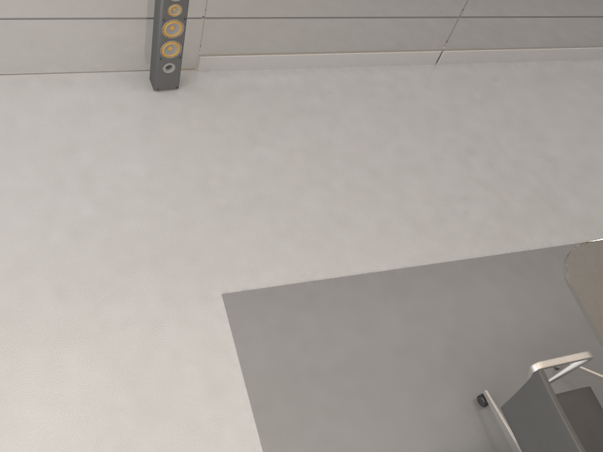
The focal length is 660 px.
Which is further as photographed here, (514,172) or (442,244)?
(514,172)

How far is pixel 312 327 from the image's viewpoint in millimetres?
3123

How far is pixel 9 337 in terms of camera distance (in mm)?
2745

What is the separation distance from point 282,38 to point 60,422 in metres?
2.54

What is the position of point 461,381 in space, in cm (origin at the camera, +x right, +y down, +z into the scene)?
(75, 73, 314)

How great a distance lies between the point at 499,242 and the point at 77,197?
2.30 metres

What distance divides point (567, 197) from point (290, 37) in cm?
197

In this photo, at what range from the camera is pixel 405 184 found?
3.84 m

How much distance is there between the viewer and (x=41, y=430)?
8.39ft

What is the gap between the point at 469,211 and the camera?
12.6 feet

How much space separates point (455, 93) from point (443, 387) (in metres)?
2.18

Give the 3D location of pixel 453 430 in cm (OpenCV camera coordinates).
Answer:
(68, 91, 299)

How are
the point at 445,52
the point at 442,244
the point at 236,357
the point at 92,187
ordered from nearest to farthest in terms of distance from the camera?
the point at 236,357 → the point at 92,187 → the point at 442,244 → the point at 445,52

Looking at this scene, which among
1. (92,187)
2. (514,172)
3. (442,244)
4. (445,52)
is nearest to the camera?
(92,187)

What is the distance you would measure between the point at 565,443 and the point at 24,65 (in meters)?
3.23

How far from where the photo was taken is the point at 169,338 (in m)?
2.92

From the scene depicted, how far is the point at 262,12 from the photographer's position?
380 cm

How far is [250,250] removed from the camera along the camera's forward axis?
331 cm

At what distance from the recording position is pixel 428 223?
12.1 ft

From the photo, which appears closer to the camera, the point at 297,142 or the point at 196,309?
the point at 196,309

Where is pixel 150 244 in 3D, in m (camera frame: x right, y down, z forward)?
(-0.74, 0.09, 3.18)

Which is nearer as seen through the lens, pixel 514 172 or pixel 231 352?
pixel 231 352

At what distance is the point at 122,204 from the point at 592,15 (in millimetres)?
3565
